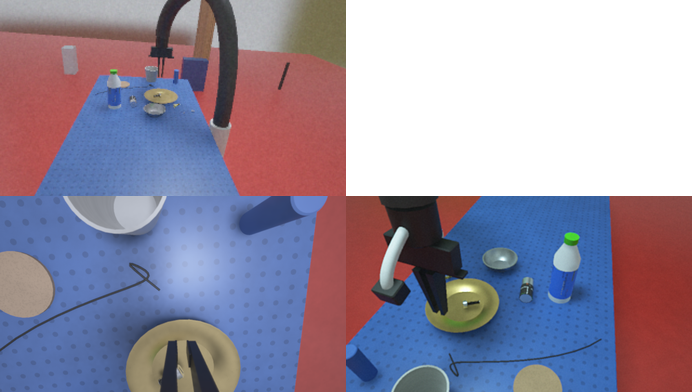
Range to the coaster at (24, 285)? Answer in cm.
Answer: 19.5
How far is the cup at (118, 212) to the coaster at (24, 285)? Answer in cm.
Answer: 15.9
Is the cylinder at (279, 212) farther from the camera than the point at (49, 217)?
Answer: No
